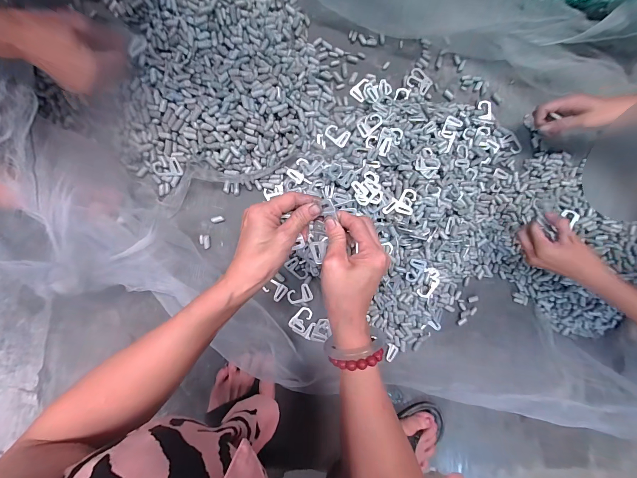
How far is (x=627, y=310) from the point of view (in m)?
0.565

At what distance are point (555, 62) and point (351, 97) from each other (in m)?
0.383

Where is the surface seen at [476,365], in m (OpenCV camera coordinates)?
(0.280, 0.224, 0.509)

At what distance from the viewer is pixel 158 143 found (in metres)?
0.447

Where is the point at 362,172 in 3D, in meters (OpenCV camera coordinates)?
(0.071, -0.107, 0.464)

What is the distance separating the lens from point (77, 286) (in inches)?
13.78

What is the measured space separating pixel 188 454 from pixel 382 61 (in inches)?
23.65

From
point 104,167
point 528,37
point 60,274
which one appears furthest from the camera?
point 528,37

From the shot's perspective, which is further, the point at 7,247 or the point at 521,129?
the point at 521,129

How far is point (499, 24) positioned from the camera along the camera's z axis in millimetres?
502

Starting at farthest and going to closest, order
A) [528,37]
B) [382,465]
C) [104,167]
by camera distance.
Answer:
[528,37] > [104,167] > [382,465]

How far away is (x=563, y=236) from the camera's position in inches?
16.87

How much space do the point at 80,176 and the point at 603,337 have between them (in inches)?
37.11

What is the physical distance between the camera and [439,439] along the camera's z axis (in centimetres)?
52.0

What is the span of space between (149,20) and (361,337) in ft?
1.874

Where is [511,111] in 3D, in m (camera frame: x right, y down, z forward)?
(0.372, -0.245, 0.554)

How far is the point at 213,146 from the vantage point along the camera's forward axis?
0.453 m

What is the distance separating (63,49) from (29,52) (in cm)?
3.3

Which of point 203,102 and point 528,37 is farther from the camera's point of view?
point 528,37

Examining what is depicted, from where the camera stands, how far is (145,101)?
43.4 centimetres

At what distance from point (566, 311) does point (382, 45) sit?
601 mm

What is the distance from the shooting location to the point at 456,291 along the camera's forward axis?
21.23 inches

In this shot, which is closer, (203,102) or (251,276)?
(251,276)
